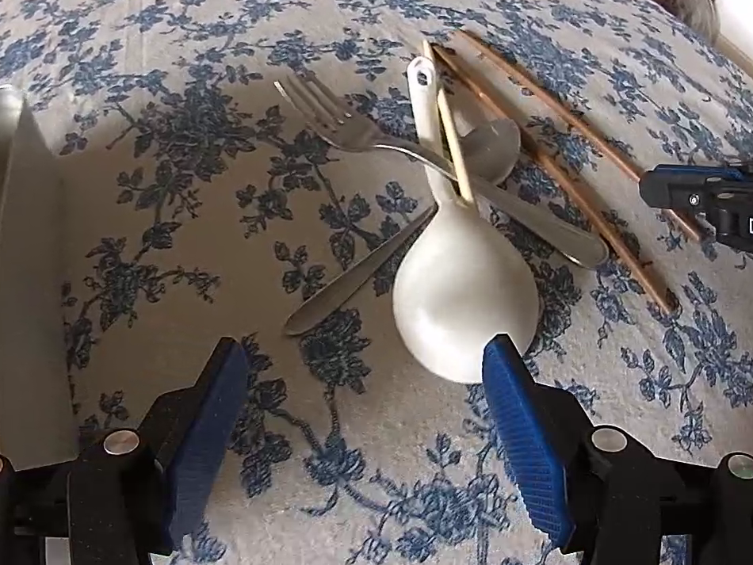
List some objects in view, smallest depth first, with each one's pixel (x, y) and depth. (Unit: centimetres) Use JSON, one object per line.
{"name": "white ladle", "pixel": [461, 284], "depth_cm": 16.4}
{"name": "silver metal spoon", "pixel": [491, 150], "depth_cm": 22.1}
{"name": "silver metal fork", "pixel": [345, 129], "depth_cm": 24.2}
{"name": "brown wooden chopstick", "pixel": [465, 75], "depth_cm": 27.5}

